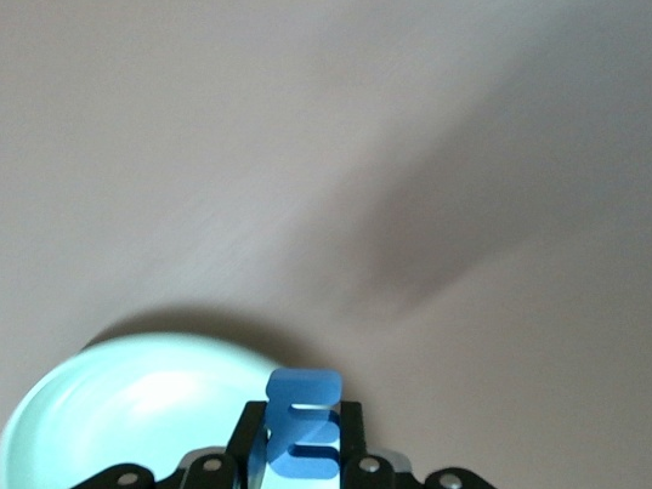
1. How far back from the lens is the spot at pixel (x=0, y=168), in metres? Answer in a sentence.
The spot at pixel (x=0, y=168) appears at a camera distance of 0.240 metres.
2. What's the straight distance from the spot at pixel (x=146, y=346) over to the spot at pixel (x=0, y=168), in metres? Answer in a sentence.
The estimated distance from the spot at pixel (x=0, y=168) to the spot at pixel (x=146, y=346) is 0.117 metres.
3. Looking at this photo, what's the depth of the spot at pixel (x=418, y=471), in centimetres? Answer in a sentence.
From where the picture was taken, the spot at pixel (x=418, y=471) is about 25.7 centimetres away.
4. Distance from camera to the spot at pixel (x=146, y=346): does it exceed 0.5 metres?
No
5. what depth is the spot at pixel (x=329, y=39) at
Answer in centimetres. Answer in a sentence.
Measured from the camera, the spot at pixel (x=329, y=39) is 21.7 centimetres away.
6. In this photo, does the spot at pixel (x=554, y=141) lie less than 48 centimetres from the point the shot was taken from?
Yes
